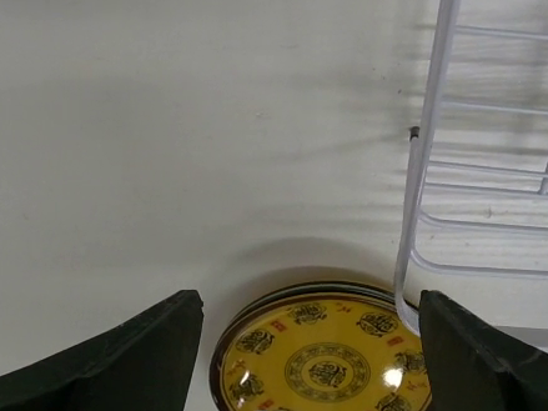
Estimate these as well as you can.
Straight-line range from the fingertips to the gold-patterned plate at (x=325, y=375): 18 cm.
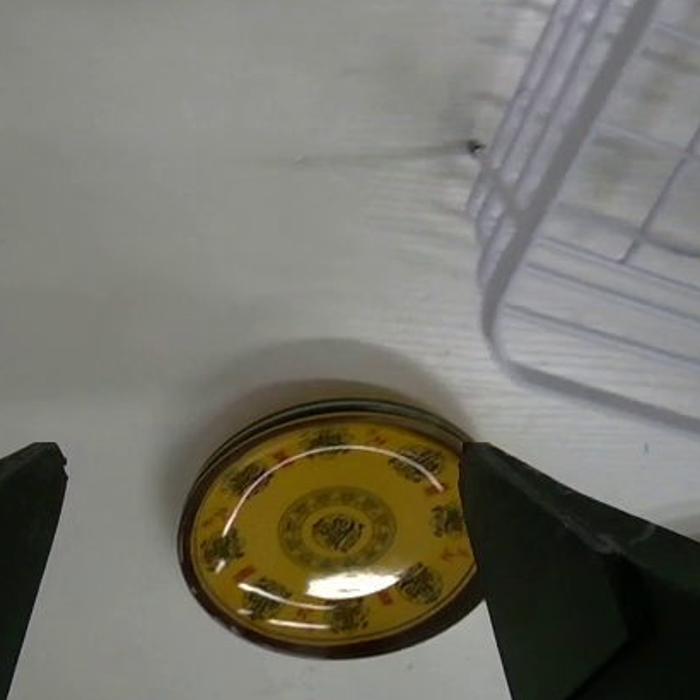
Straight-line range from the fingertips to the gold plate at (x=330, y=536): 18 cm.
